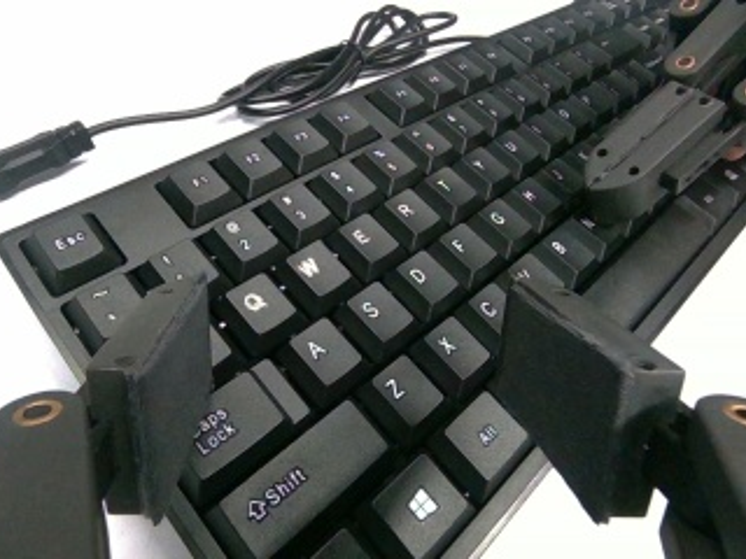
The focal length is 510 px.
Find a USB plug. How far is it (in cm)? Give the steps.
Location: (5, 168)
Edge pixels: (6, 149), (20, 183)
Size in pixels = sqrt((20 - 6)^2 + (183 - 149)^2) = 37 px
Actual size: about 1.1 cm
Depth = focal length * actual size / size in pixels = 510 * 1.1 / 37 = 15.2 cm
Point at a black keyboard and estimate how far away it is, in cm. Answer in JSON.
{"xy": [362, 220], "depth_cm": 14.7}
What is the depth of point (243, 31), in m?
0.23
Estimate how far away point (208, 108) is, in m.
0.18
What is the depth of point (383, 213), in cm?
15.3
